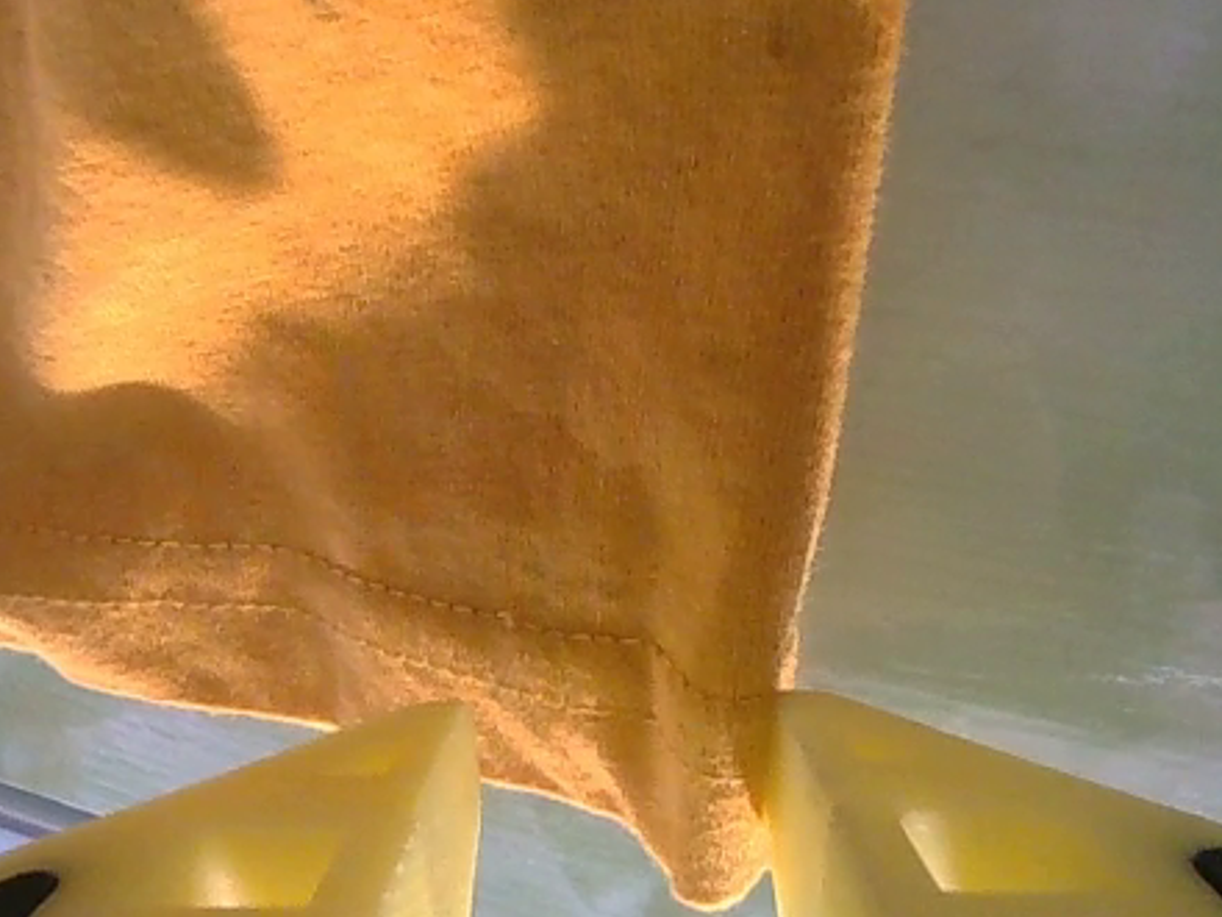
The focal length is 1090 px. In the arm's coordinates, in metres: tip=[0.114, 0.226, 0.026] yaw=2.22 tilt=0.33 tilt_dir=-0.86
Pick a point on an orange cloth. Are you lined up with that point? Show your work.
Orange cloth: pixel (295, 101)
Where the gripper would land: (651, 677)
Offset right in the picture ≈ -0.029 m
Offset up in the picture ≈ 0.052 m
Picture right, in the arm's axes = (cos(yaw), sin(yaw)) = (cos(2.22), sin(2.22)) = (-0.605, 0.797)
Picture up, in the arm's axes = (-sin(yaw), cos(yaw)) = (-0.797, -0.605)
Move = offset right × picture right + offset up × picture up = -0.029 × (-0.605, 0.797) + 0.052 × (-0.797, -0.605) = (-0.024, -0.055) m
New position = tip + move = (0.114, 0.226) + (-0.024, -0.055) = (0.090, 0.171) m
Length of the move = √((-0.024)² + (-0.055)²) = 0.060 m
Lined up (within 0.02 m)? 0.060 ≥ 0.02, so no
